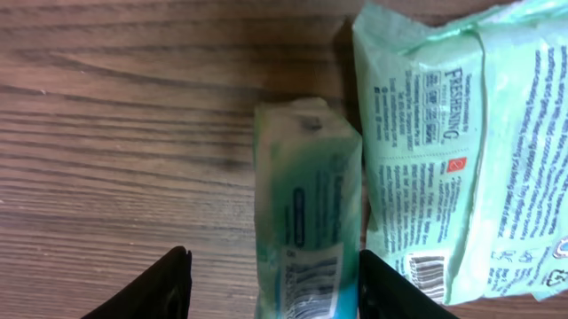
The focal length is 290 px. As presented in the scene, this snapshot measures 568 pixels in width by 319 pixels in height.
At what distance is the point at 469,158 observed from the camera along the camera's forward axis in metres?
0.086

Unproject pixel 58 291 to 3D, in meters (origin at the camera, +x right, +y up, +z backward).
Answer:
(-0.121, -0.072, -0.155)

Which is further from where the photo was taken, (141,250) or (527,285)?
(141,250)

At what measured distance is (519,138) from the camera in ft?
0.266

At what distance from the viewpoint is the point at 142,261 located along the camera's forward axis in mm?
143

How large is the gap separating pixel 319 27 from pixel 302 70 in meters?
0.015

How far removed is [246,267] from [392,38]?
0.118 meters

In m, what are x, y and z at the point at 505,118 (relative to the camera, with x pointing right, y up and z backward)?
(0.062, 0.011, -0.079)

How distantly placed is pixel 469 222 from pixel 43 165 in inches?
6.76

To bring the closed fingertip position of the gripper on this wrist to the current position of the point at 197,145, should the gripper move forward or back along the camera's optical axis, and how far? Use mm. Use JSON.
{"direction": "forward", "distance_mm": 22}

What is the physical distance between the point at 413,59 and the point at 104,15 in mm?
102

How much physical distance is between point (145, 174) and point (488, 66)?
0.126m

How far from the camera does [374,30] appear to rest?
0.079 meters

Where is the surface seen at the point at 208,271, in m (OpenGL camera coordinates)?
(-0.037, -0.057, -0.144)

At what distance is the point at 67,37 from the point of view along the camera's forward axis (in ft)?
0.338

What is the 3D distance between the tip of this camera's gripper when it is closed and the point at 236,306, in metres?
0.076

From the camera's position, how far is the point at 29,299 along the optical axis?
0.159 meters

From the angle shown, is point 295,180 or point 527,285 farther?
point 527,285

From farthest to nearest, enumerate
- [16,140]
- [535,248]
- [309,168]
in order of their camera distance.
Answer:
[16,140]
[535,248]
[309,168]

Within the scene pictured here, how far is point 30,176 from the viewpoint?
127 millimetres

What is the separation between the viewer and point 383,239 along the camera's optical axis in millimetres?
108

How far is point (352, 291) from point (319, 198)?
0.035 m

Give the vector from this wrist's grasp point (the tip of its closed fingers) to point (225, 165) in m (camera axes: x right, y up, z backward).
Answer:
(-0.023, 0.032, -0.025)

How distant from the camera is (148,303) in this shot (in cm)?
6.5

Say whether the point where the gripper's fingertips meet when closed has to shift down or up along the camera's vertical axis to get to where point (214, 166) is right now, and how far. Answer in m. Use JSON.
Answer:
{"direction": "up", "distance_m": 0.031}

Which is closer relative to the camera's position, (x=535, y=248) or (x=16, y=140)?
(x=535, y=248)

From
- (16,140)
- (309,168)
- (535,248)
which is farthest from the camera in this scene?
(16,140)
